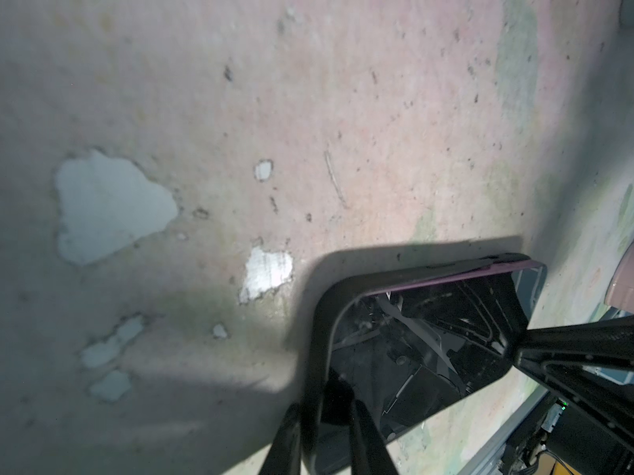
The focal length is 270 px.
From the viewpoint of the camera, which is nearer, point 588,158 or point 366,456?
point 366,456

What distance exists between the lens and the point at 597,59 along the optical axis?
0.480 ft

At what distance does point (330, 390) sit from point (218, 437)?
36 mm

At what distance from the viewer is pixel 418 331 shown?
0.336ft

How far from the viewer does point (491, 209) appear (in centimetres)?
12.8

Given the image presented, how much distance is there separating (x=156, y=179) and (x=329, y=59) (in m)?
0.048

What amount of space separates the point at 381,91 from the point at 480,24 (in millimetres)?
48

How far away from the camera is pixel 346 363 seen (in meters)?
0.087

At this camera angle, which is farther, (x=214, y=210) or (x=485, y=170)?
(x=485, y=170)

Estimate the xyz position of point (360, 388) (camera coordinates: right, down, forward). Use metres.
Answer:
(0.016, 0.051, 0.093)

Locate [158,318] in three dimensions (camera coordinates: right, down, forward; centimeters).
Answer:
(-3.6, 1.7, 6.1)

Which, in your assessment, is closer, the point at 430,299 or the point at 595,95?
the point at 430,299

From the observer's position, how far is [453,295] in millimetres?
109

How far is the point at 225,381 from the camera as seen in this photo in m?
0.073

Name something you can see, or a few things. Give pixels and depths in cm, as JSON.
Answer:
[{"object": "black phone case", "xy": [321, 313], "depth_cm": 8.3}]

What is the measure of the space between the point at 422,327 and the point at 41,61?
4.66 inches

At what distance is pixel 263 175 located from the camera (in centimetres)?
6.6

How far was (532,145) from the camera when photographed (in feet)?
0.437
